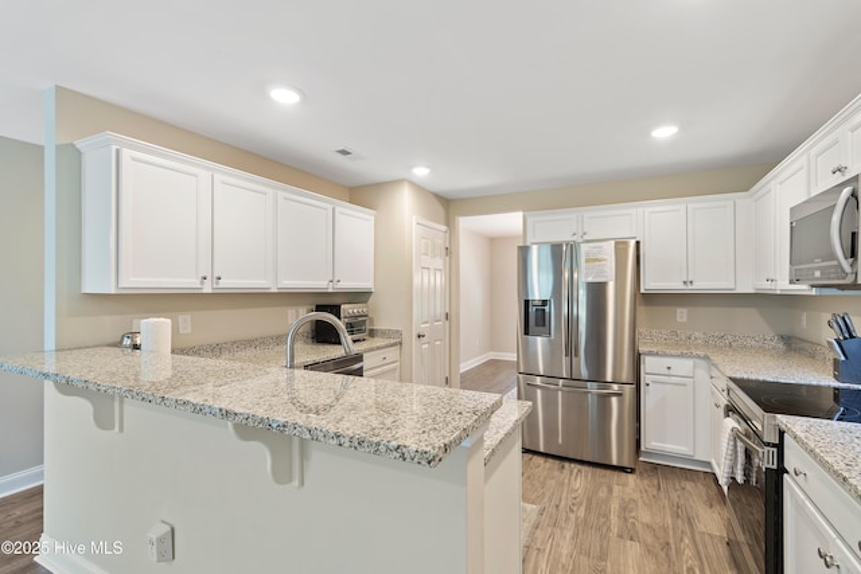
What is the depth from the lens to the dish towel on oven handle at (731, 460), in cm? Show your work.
Opposite edges: (728, 417), (725, 492)
Physical span across the line of sight ≈ 36.4 cm
Span in the image = √((728 − 725)² + (492 − 417)²) = 75 px
Focal length ≈ 390 px
Depth = focal length × physical span / span in the image = 390 × 36.4 / 75 = 189.3 cm
